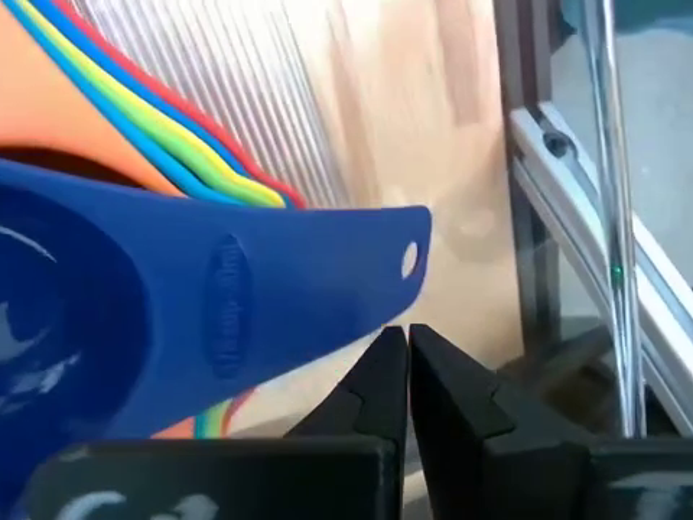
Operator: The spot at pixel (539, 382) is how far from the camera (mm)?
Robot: 205 mm
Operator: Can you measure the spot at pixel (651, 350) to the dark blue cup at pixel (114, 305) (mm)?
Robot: 158 mm
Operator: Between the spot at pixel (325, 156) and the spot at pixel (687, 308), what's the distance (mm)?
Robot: 129 mm
